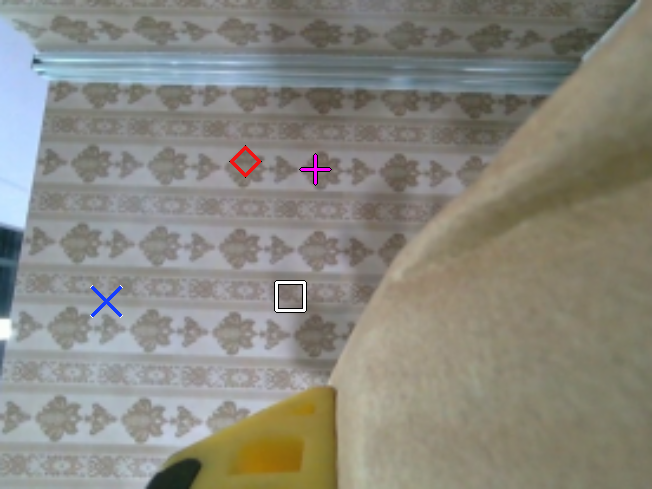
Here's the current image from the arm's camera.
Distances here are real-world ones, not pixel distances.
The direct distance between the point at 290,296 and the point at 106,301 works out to 30.8 cm.
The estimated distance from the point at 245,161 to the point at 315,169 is 12.4 cm.
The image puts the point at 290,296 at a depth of 72.9 cm.
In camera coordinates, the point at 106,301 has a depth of 73.2 cm.
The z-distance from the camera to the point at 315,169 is 76.1 cm.
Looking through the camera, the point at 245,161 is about 76.5 cm away.
